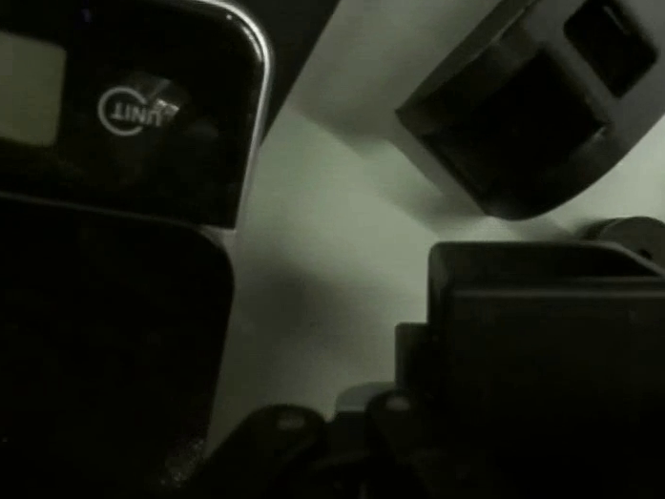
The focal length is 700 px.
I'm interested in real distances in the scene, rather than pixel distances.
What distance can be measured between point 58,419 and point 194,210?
0.189ft

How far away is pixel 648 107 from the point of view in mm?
171

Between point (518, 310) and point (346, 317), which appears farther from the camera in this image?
point (346, 317)

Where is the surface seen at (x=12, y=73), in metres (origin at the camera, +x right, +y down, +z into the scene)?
(-0.066, -0.036, 0.153)

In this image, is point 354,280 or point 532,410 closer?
point 532,410

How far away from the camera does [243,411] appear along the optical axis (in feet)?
0.705

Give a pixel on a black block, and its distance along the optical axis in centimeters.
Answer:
(562, 343), 12.4 centimeters

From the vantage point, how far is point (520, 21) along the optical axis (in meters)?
0.164

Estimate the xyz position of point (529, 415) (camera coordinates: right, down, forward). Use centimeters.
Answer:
(3.7, 3.1, 12.6)

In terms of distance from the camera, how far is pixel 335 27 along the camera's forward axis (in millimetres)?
201

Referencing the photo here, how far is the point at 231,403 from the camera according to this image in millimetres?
214

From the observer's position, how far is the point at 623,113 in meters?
0.170

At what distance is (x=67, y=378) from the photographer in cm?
16.5

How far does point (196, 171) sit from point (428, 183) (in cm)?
7.6

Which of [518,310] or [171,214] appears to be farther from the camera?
[171,214]

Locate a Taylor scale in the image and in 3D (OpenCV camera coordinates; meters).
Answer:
(70, 185), at (-0.057, -0.014, 0.160)

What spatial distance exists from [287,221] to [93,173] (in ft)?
0.204

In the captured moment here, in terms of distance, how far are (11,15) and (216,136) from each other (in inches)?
1.81

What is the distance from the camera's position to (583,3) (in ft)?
0.542
